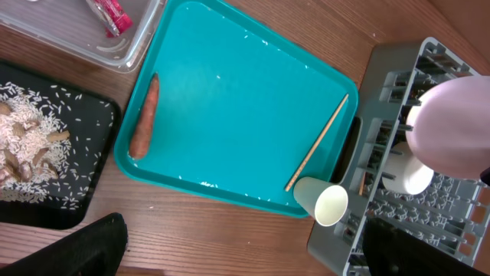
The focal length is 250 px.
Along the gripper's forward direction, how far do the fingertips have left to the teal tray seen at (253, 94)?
358 mm

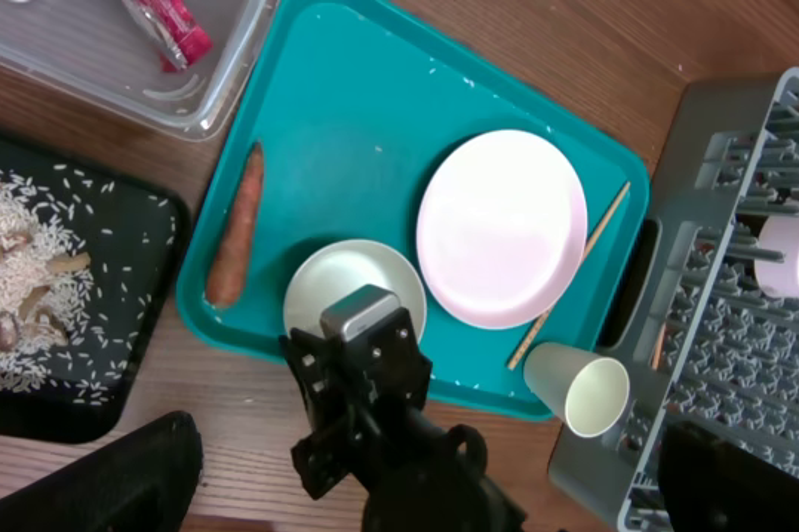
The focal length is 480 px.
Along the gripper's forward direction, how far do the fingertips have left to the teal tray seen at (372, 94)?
351 mm

